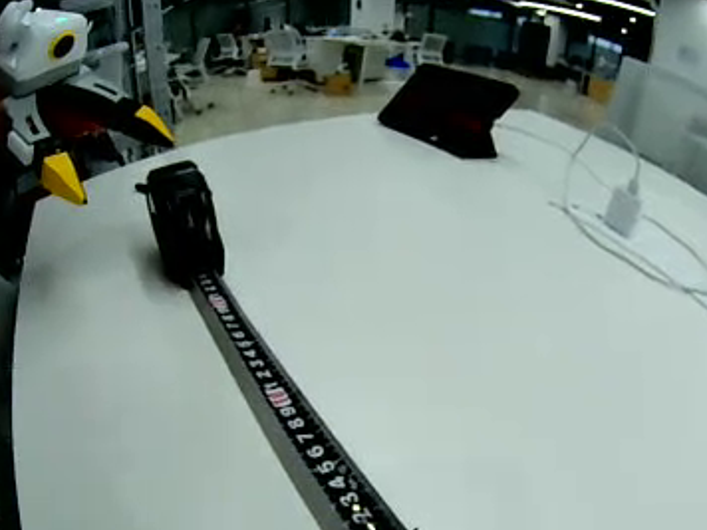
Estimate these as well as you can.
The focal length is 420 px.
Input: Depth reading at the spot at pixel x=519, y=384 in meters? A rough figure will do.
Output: approx. 0.24 m
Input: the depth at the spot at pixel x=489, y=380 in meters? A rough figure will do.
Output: approx. 0.24 m
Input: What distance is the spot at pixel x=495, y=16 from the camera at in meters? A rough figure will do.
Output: approx. 4.99 m
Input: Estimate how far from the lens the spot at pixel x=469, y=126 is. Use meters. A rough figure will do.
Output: approx. 0.59 m
